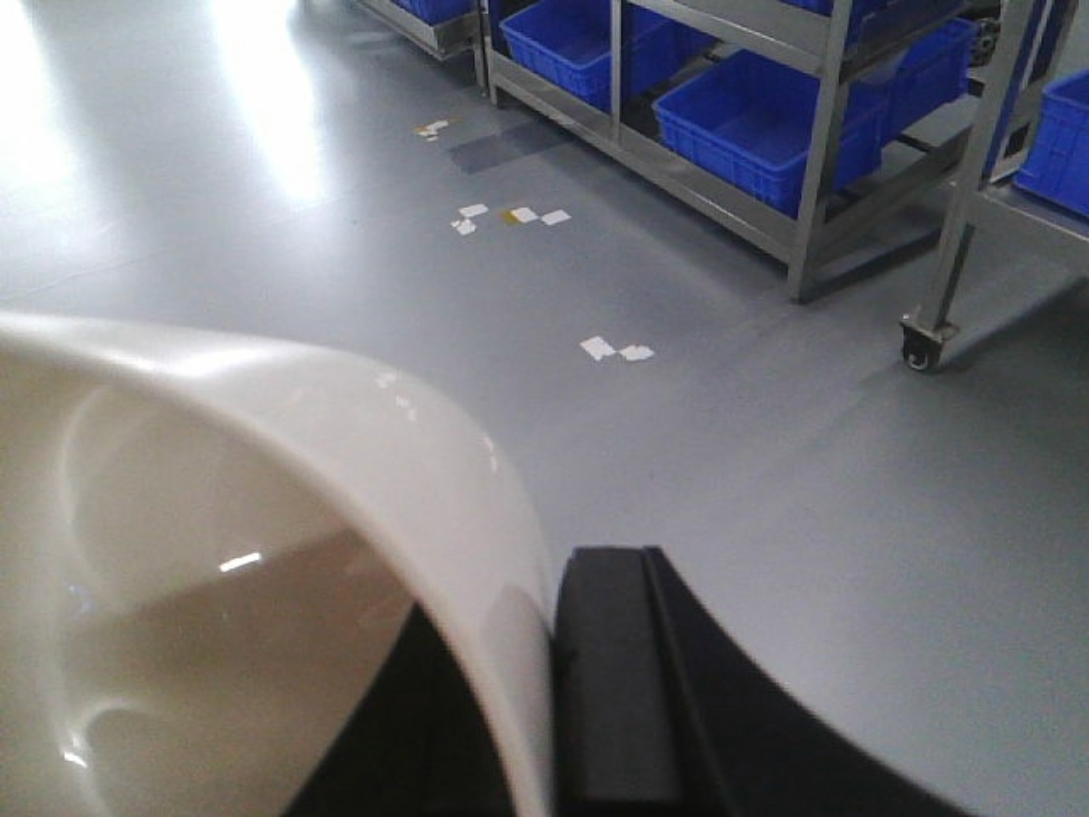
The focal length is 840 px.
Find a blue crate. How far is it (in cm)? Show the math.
Position in the image: (1052, 174)
Opposite edges: (1051, 84), (1051, 199)
Apparent size = 199 - 84 = 115 px
Real size: about 17.3 cm
Distance from the camera = focal length * real size / apparent size = 840 * 17.3 / 115 = 126.4 cm
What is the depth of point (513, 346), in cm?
167.9
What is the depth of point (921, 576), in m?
1.23
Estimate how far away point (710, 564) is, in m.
1.27
